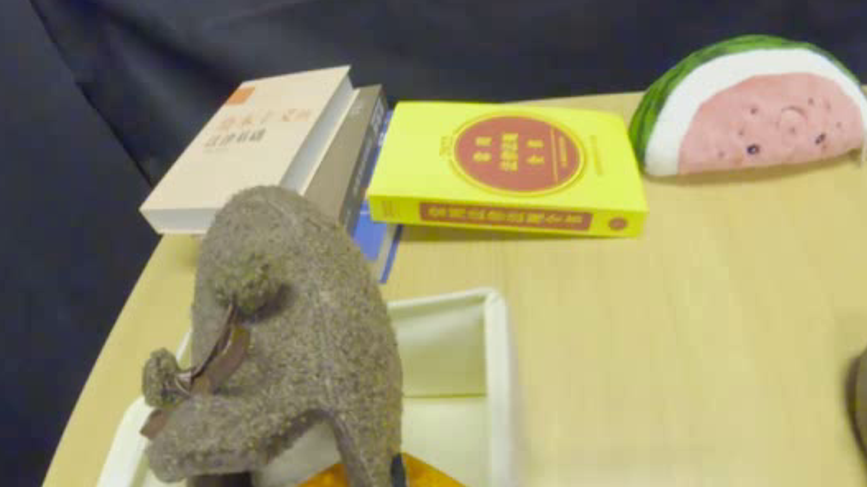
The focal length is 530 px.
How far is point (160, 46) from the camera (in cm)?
80.1
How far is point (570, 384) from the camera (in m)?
0.380
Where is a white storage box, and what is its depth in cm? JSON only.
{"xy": [469, 362], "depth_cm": 31.0}
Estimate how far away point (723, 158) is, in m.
0.480
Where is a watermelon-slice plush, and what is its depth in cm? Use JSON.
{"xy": [752, 107], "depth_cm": 44.3}
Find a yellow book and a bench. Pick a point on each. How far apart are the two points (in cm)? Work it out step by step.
Yellow book: at (510, 170), depth ~ 50.9 cm
Bench: at (700, 395), depth ~ 34.1 cm
Difference across the image ~ 24.5 cm
Depth difference = 50.9 - 34.1 = 16.8 cm
Distance = sqrt(difference across the image**2 + depth difference**2) = sqrt(24.5**2 + 16.8**2) = 29.7 cm
